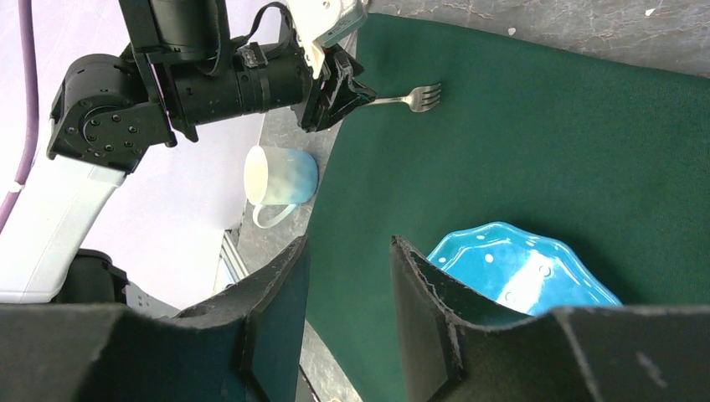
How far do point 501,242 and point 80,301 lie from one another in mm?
432

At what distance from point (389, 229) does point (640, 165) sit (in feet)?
0.82

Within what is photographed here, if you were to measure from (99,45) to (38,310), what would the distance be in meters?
0.74

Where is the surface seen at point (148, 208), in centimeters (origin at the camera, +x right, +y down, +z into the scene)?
(-44.4, 1.3, 78.1)

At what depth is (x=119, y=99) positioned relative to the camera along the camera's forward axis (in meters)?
0.26

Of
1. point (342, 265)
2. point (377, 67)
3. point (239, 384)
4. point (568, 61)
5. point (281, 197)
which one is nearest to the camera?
point (239, 384)

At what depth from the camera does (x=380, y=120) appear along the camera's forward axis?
0.44 m

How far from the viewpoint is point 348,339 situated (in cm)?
49.2

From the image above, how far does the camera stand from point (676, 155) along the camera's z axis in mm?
221

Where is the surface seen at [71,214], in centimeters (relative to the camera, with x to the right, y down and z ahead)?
(-24.1, 1.1, 30.7)

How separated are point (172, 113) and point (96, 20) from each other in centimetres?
45.5

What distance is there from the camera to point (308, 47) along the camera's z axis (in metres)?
0.29

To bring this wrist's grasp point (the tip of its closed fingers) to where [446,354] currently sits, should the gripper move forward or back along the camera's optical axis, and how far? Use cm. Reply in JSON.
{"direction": "back", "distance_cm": 9.1}

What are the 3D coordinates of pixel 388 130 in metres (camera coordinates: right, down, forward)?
(0.043, -0.086, 0.431)

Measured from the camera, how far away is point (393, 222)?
1.397 feet

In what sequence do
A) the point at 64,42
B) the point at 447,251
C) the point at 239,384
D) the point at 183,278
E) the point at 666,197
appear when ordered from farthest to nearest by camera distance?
the point at 183,278, the point at 64,42, the point at 447,251, the point at 666,197, the point at 239,384

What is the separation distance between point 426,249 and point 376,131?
157mm

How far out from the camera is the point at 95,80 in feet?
0.86

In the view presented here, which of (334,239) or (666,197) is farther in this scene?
(334,239)

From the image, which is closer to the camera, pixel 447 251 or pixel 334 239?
pixel 447 251

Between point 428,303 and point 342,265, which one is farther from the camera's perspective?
point 342,265

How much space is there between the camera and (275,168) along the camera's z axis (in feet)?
1.70

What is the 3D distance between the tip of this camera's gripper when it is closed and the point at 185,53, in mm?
207

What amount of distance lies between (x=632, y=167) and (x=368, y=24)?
0.32 meters

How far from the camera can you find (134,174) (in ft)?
2.40

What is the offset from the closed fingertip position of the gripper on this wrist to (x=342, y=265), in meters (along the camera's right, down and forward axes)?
(-0.012, 0.071, 0.351)

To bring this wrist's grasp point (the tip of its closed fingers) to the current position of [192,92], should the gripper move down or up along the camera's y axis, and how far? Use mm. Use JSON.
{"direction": "up", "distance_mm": 104}
